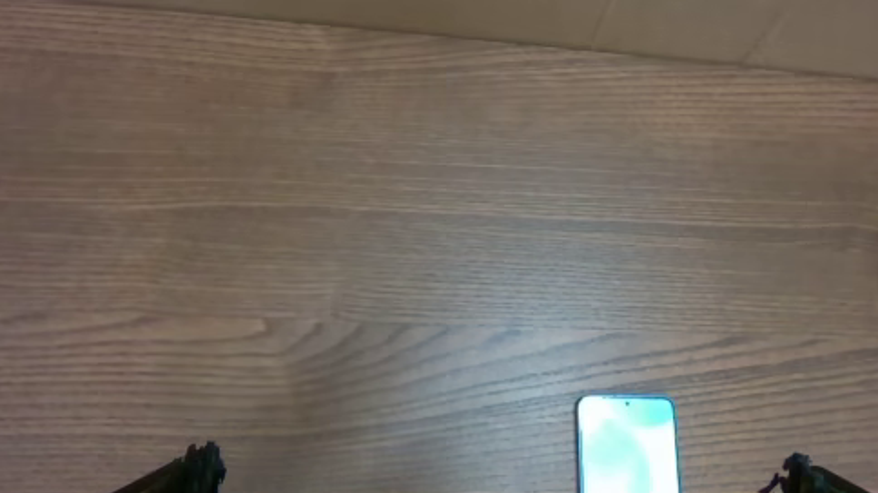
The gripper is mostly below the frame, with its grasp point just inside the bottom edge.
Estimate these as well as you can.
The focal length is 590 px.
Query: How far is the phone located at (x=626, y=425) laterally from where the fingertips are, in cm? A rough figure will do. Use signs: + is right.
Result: +9
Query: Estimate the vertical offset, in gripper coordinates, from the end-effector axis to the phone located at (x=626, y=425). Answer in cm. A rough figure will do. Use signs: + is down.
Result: +22
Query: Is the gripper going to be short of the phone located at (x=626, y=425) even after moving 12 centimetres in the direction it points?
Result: yes
